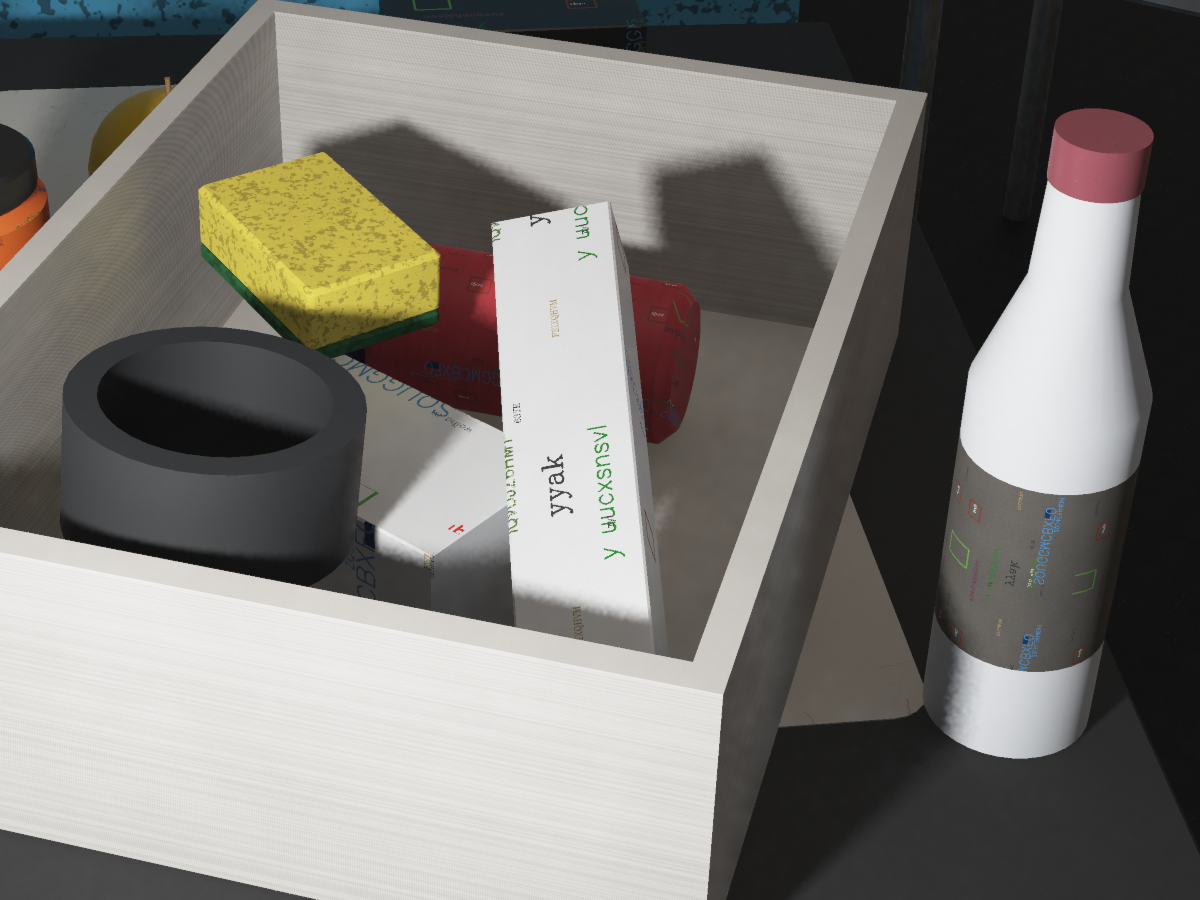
Looking through the camera, the sponge at (319, 255) is about eighty-seven centimetres away.
The box at (575, 433) appears at a camera distance of seventy-eight centimetres.
From the lens, the bottle at (1047, 463) is about seventy-four centimetres away.
